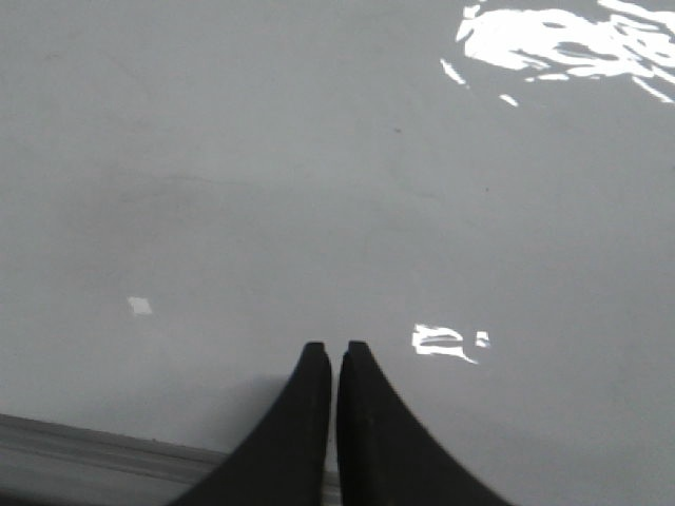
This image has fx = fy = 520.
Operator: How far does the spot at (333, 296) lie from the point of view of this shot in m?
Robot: 0.150 m
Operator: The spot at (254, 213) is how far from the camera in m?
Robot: 0.154 m
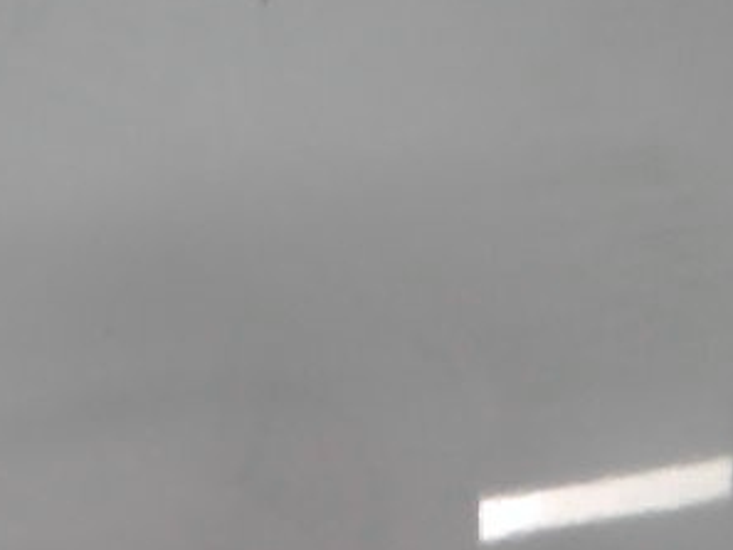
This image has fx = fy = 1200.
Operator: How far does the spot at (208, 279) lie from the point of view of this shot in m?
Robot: 0.186 m
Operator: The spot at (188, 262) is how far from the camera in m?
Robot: 0.186 m
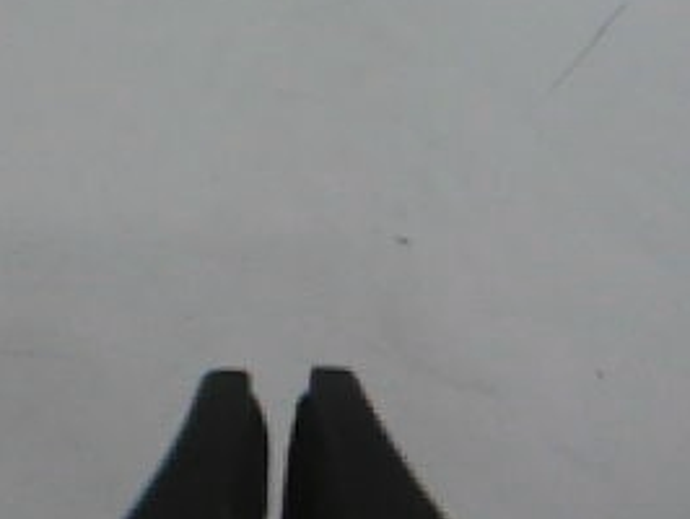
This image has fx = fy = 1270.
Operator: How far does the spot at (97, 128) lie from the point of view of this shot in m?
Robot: 0.182 m
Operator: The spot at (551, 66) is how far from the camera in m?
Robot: 0.181 m
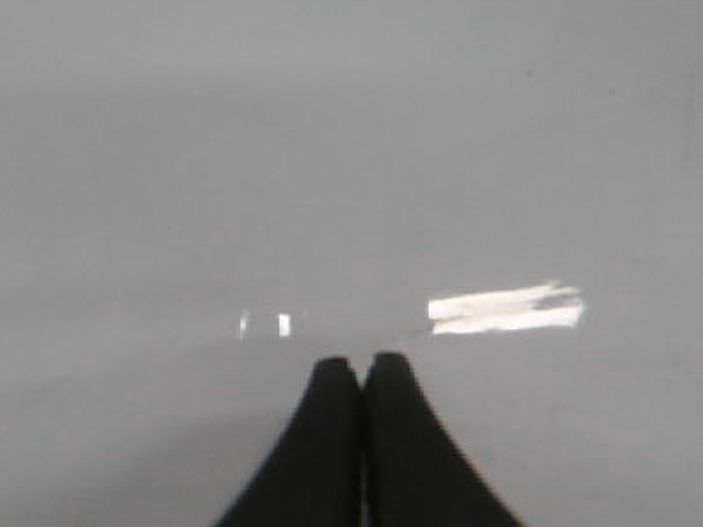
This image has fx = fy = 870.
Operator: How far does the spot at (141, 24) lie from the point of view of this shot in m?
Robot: 0.151 m
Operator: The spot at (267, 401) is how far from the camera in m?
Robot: 0.153 m
